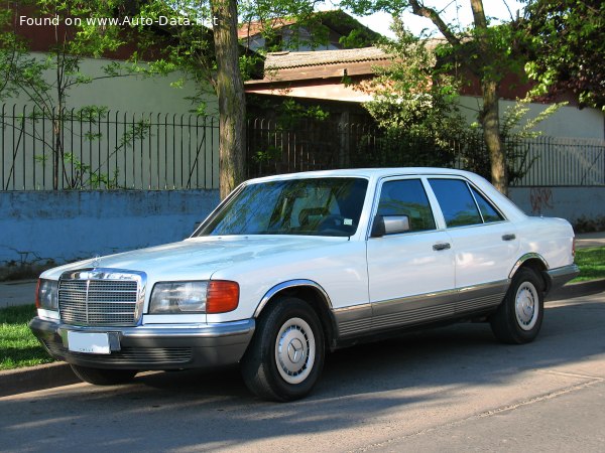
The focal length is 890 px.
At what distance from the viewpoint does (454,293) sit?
7.61 metres

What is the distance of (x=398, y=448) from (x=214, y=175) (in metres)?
12.3

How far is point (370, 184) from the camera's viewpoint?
23.9 feet

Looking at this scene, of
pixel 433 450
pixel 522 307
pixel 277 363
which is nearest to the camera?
pixel 433 450

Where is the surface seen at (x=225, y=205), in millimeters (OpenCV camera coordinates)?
(-699, -187, 8047)

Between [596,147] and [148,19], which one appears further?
[596,147]

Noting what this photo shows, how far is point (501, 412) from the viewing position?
6.02 meters

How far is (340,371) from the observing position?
7.54 metres

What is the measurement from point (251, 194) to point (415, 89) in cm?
1273

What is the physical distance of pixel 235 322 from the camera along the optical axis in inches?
235

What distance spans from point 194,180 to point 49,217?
11.2 ft

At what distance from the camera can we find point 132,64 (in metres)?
17.0

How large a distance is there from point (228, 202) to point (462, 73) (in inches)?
491

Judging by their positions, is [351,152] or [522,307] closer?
[522,307]

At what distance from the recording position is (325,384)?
704 centimetres

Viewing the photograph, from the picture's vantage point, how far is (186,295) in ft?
19.6

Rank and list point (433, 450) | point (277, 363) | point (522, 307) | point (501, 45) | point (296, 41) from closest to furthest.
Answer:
point (433, 450) < point (277, 363) < point (522, 307) < point (501, 45) < point (296, 41)

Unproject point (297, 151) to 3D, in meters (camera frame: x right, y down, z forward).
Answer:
(-0.09, -1.47, 17.34)

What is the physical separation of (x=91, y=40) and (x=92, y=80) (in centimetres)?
96

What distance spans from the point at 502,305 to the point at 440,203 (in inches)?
47.6

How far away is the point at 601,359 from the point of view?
25.5 ft

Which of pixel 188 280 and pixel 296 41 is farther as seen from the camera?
pixel 296 41

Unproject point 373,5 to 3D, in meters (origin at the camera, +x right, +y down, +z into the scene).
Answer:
(1.09, -3.38, 13.56)
